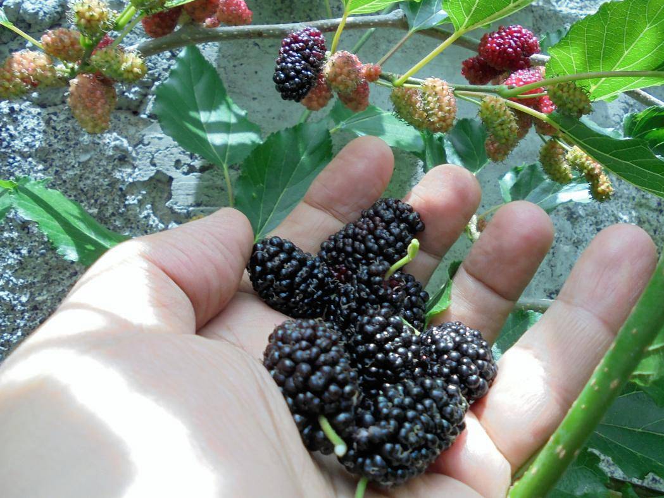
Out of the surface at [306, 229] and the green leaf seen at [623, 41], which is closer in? The green leaf seen at [623, 41], by the look of it.
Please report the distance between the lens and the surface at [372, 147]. Roughly 28.1 centimetres.
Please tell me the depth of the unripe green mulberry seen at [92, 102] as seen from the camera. Around 24.8 centimetres.
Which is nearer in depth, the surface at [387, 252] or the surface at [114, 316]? Looks like the surface at [114, 316].
